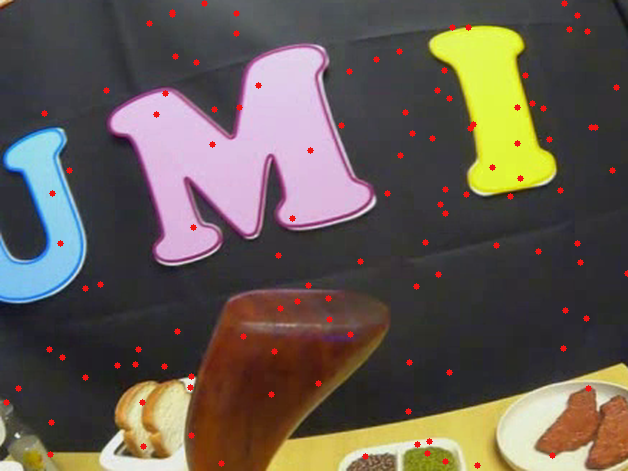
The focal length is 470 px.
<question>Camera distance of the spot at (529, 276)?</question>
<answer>69.4 cm</answer>
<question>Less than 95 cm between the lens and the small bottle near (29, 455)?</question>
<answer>yes</answer>
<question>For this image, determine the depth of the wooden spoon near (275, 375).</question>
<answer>8.7 cm</answer>
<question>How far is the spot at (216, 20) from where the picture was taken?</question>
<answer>65.8 cm</answer>
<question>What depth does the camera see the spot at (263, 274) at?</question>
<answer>70.6 cm</answer>
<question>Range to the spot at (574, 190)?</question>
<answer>67.6 cm</answer>
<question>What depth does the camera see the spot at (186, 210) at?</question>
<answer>69.9 cm</answer>
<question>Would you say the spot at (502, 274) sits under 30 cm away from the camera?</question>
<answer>no</answer>
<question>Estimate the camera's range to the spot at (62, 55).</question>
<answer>66.1 cm</answer>
